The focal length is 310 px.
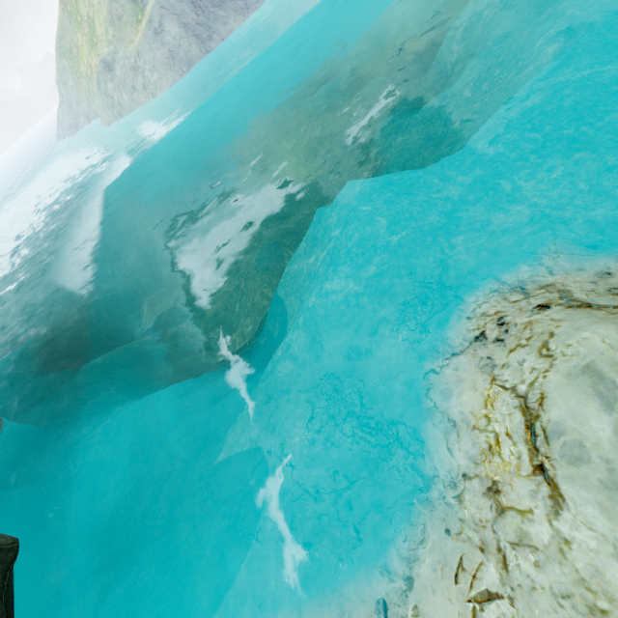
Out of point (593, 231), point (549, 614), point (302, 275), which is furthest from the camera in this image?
point (302, 275)

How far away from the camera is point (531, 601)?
2561 mm

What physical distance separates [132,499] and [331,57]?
28.4m

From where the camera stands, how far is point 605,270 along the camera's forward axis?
3.80 metres

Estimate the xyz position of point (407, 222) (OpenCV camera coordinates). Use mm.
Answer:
(2016, -1760, 6293)

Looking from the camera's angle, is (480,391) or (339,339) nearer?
(480,391)

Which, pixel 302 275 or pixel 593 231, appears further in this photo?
pixel 302 275

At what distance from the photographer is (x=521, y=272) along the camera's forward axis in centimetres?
441

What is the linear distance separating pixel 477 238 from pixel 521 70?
25.9 feet

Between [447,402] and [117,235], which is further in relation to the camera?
[117,235]

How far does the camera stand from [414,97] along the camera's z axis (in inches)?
614

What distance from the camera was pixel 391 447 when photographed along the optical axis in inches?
168

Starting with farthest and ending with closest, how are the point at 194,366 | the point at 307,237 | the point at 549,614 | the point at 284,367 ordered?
the point at 194,366 → the point at 307,237 → the point at 284,367 → the point at 549,614

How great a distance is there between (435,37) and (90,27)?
4446 cm

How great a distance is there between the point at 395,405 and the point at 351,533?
175cm

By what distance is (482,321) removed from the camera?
4.16 meters

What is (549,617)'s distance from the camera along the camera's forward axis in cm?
243

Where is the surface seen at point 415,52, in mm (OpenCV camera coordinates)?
(6620, -15907, 19172)

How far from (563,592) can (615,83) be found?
26.1 ft

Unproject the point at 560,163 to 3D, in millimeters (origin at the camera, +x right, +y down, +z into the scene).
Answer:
(4318, -2495, 5305)

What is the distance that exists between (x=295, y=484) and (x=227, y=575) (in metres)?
1.59

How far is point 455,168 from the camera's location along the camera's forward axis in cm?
665

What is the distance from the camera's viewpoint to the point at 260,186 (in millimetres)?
23156
